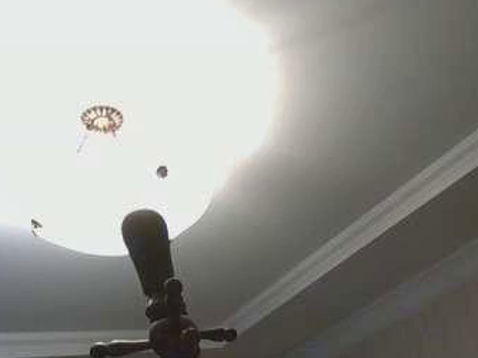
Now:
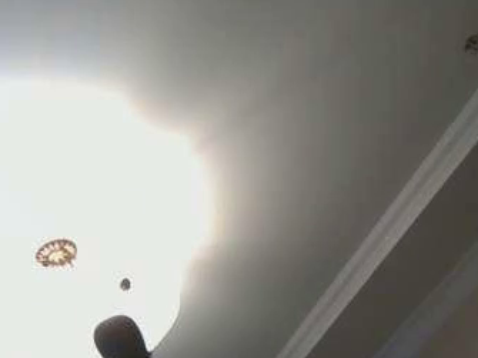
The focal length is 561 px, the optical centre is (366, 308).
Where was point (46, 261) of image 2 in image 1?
[90, 125]
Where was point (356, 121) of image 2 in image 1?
[429, 65]
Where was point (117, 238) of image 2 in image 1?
[164, 120]
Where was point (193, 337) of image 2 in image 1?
[213, 233]
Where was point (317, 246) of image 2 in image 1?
[356, 178]
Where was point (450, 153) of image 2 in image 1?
out of view
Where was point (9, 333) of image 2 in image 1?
[39, 186]
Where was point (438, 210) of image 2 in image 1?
out of view
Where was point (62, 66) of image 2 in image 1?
out of view
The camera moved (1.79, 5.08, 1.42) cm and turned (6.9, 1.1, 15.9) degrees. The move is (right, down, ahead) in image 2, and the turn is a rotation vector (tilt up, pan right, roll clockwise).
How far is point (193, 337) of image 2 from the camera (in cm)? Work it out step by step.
Match in image 1: (213, 233)
Lens distortion: small
With the camera's turn undone = (213, 233) rotated by (-6.9, -1.1, -15.9) degrees = (197, 346)
Parallax in y = 346 - 337 = 9 px, too small to triangulate
Estimated depth ≈ 297.0 cm
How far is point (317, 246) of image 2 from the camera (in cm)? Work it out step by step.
Match in image 1: (356, 178)
Lens distortion: small
With the camera's turn undone = (356, 178) rotated by (-6.9, -1.1, -15.9) degrees = (320, 256)
Parallax in y = 256 - 246 = 10 px
Pixels from centre = 256 - 308 = -52 px
Depth = (focal length * move down - pixels from centre * move ahead) / parallax = (561 * 5.08 - (-52) * 1.42) / 10 = (2849.88 - (-73.84)) / 10 = 2923.72 / 10 = 292.4 cm
